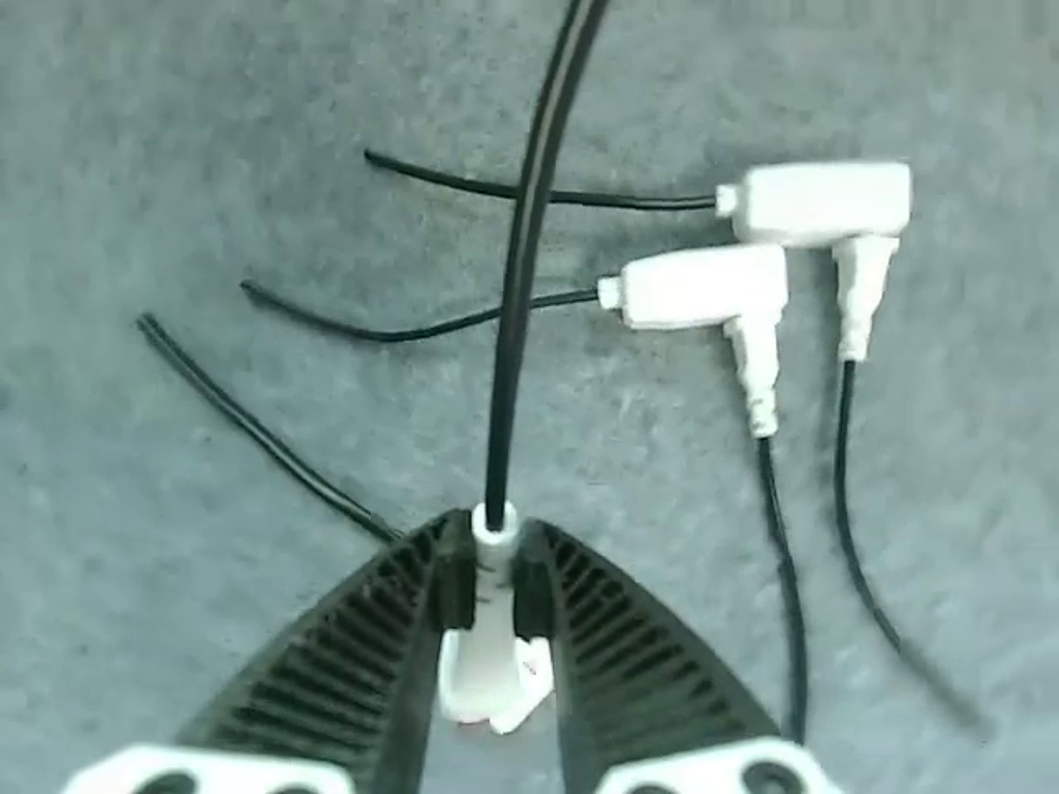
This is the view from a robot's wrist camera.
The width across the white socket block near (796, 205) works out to 2.4 cm.
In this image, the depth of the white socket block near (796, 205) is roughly 22.3 cm.
